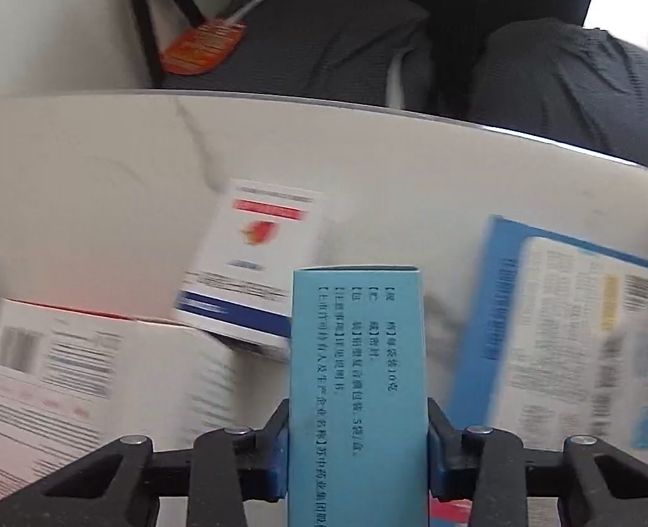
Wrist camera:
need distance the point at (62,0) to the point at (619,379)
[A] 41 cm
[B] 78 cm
B

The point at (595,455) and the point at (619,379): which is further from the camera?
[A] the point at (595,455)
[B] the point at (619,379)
B

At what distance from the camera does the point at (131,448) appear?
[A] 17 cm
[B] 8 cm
B

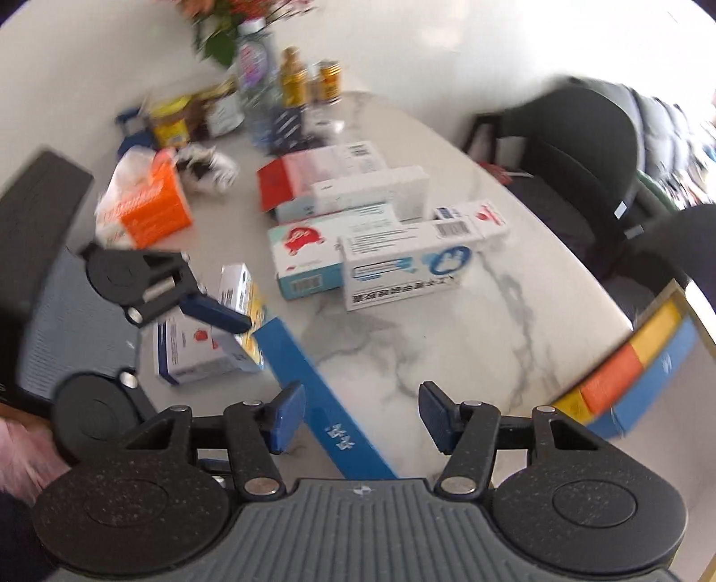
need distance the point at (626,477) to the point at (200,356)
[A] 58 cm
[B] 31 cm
B

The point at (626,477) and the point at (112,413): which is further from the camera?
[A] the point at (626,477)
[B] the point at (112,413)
B

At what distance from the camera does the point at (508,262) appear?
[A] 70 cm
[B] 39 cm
B

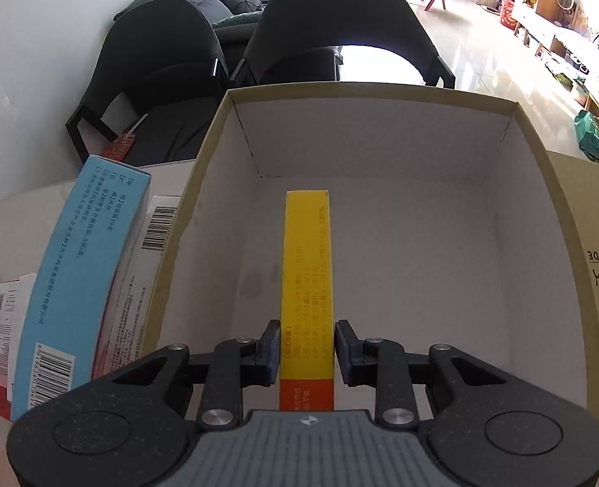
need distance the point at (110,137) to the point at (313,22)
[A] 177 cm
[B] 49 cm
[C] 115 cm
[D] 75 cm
D

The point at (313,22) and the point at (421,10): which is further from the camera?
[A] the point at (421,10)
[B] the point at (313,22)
A

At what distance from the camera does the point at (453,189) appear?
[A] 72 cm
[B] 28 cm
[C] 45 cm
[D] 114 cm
B

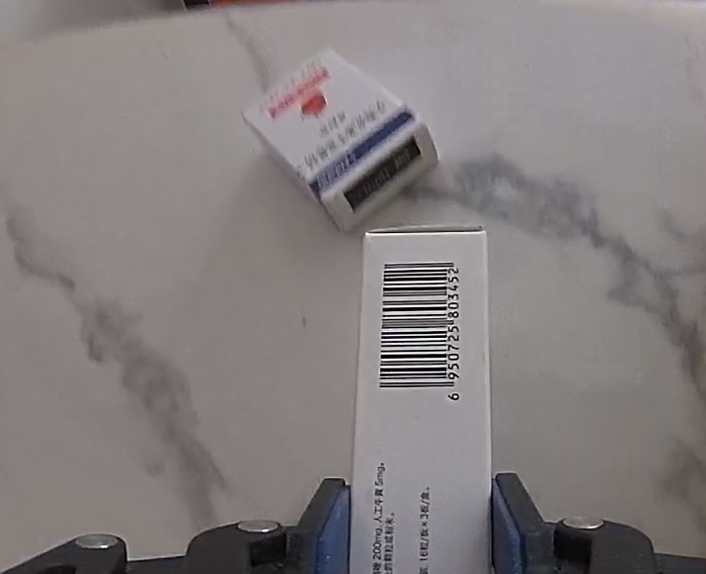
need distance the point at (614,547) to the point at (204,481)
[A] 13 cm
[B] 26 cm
B

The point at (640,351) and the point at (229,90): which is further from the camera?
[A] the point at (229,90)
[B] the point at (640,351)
A

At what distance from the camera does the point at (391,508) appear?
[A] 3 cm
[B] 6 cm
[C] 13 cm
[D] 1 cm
C

